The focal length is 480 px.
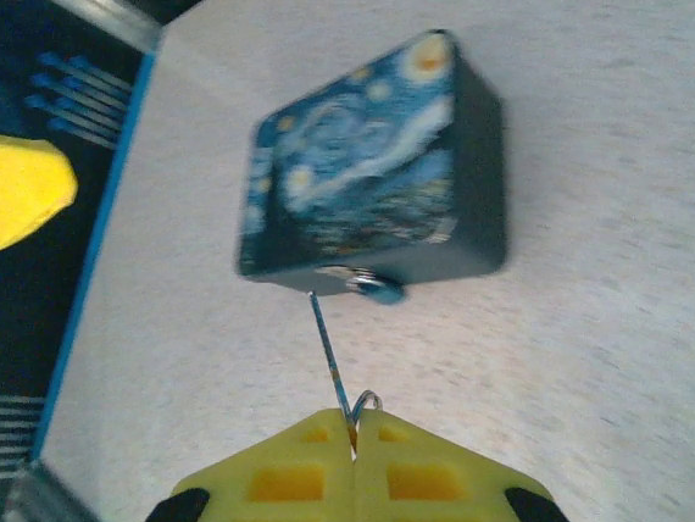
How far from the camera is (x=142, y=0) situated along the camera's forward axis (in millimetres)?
778

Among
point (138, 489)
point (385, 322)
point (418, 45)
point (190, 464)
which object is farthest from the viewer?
point (138, 489)

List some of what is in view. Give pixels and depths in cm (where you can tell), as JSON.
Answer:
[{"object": "key", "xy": [334, 364]}, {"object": "tiny padlock", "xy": [372, 284], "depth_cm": 31.0}, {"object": "small wire ring", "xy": [366, 398]}, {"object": "blue painted tin", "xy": [371, 162], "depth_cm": 27.5}]

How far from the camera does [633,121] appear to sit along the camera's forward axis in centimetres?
25.8

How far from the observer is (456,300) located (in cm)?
30.1

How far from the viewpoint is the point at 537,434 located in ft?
0.82

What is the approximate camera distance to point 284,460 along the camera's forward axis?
0.07 m

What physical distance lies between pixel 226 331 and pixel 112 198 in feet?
1.46

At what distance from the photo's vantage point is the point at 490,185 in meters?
0.28

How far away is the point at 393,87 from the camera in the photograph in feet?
0.92

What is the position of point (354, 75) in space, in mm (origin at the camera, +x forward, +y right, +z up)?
(306, 4, 120)

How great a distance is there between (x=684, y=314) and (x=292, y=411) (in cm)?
26.7

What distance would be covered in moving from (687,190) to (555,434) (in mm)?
138

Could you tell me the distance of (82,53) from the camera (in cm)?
78.2

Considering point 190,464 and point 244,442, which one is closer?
point 244,442

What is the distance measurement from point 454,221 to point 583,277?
8.3cm

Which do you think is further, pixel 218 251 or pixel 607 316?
pixel 218 251

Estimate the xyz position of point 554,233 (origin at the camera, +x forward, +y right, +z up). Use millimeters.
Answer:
(271, 118, 16)
